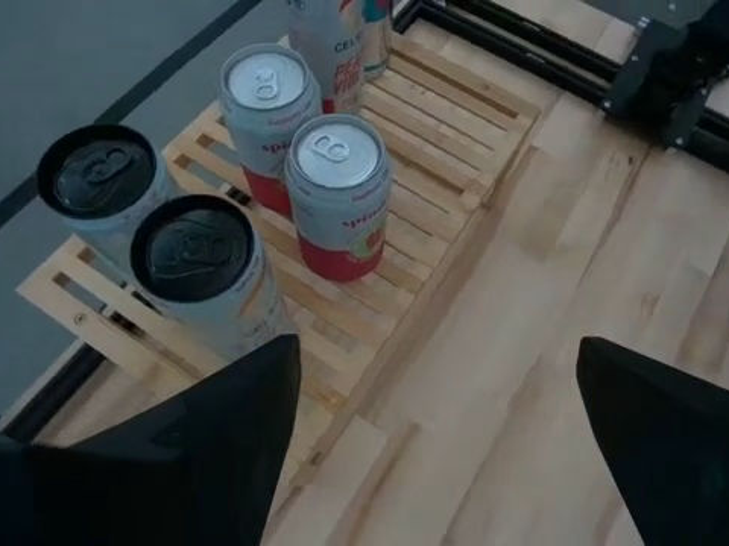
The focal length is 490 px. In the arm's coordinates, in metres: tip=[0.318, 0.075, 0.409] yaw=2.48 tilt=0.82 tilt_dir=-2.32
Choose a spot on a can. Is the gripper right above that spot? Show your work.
Can: at (271, 93)
Going straight down, the gripper lands at: (375, 490)
Offset right in the image ≈ -0.081 m
Offset up in the image ≈ 0.206 m
Image right, in the arm's axes = (cos(yaw), sin(yaw)) = (cos(2.48), sin(2.48)) = (-0.789, 0.614)
Image up, in the arm's axes = (-sin(yaw), cos(yaw)) = (-0.614, -0.789)
Move = offset right × image right + offset up × image up = -0.081 × (-0.789, 0.614) + 0.206 × (-0.614, -0.789) = (-0.063, -0.212) m
Goal = tip + move = (0.318, 0.075) + (-0.063, -0.212) = (0.255, -0.137) m
Length of the move = √((-0.063)² + (-0.212)²) = 0.221 m
Lined up (within 0.02 m)? 0.221 ≥ 0.02, so no
